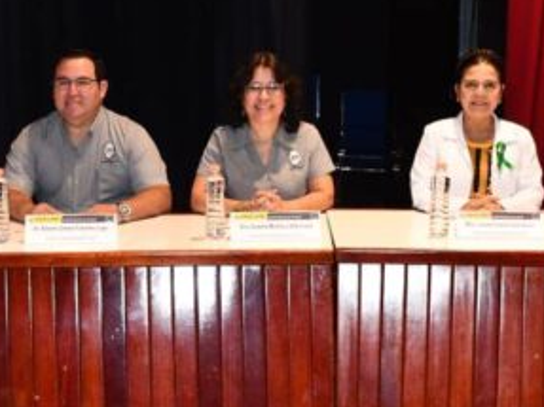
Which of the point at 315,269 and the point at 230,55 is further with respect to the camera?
the point at 230,55

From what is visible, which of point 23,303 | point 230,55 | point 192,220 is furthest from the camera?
point 230,55

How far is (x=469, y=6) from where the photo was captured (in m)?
3.96

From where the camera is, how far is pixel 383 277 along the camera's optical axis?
2.52m

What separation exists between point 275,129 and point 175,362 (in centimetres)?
110

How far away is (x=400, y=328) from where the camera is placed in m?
2.53

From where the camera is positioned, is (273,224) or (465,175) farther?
(465,175)

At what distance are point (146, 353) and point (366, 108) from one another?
1823 mm

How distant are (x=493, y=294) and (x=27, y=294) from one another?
1.04 meters

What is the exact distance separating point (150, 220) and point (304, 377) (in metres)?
0.74

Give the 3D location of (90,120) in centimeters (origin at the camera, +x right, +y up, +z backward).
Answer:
(-55, 25, -337)

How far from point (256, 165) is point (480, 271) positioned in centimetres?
107

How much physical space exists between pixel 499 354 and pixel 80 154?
1.48 meters

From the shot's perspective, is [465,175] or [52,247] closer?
[52,247]

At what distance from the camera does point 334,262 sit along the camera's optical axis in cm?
250

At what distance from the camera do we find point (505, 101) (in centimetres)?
389

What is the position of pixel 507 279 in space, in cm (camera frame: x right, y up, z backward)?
(53, -17, -250)

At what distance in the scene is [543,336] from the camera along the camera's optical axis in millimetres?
2511

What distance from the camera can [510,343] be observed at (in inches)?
99.1

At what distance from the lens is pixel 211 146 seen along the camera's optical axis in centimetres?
340

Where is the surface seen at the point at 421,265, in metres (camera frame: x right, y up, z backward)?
(0.34, -0.14, -2.51)

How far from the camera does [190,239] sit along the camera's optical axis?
2663mm

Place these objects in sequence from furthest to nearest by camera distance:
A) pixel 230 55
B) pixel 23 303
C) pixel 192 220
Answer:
pixel 230 55
pixel 192 220
pixel 23 303
